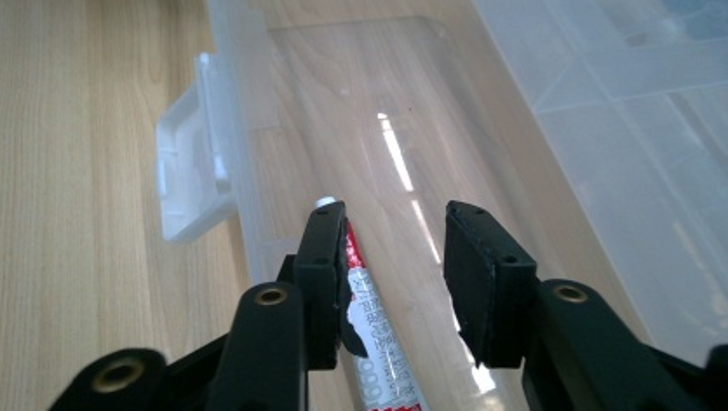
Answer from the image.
1. How far is the spot at pixel (173, 225) from me, looking through this camera?
A. 8.1 centimeters B. 16.6 centimeters C. 3.9 centimeters D. 1.9 centimeters
B
2. Let me check the distance from the spot at pixel (289, 310) to the spot at pixel (173, 225).
A. 42.4 centimeters B. 78.4 centimeters C. 23.0 centimeters D. 12.4 centimeters
D
3. So how far is the spot at pixel (554, 216) from the spot at pixel (526, 307)?
A. 2.5 centimeters B. 5.1 centimeters C. 21.0 centimeters D. 10.4 centimeters
C
4. What's the distance from my viewpoint to the spot at pixel (532, 138)?
A. 28.2 centimeters B. 56.1 centimeters C. 14.2 centimeters
A
